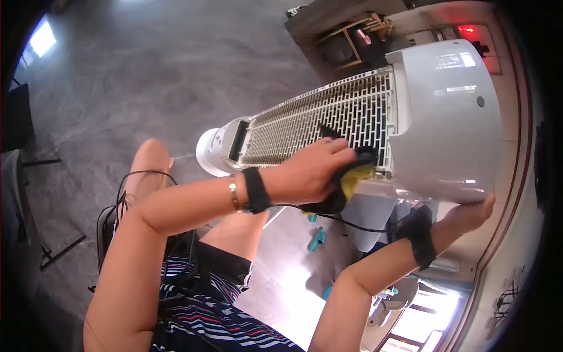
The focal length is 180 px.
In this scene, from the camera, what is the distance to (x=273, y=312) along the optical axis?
1174 millimetres

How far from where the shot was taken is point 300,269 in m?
1.356

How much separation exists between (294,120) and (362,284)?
0.377m

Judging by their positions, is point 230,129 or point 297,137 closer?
point 297,137

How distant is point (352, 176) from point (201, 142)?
851 millimetres

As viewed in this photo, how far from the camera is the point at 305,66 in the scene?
1316mm

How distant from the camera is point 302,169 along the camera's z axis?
0.223 meters

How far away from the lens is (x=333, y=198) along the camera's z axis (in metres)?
0.251

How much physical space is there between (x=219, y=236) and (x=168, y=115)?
2.321 feet

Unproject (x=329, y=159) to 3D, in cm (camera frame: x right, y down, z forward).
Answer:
(7.0, -1.1, 21.8)

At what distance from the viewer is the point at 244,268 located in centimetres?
46.4

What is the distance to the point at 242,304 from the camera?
109.4 cm

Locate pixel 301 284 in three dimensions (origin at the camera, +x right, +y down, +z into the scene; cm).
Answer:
(24.9, 103.8, 136.1)

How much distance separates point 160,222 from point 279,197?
168 mm

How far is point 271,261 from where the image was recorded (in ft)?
3.931

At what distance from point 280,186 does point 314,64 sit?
1.484 meters

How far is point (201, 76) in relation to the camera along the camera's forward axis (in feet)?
2.886

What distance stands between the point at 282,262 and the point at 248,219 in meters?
0.931

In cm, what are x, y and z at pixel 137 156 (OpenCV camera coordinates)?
(-37.2, -3.3, 39.1)
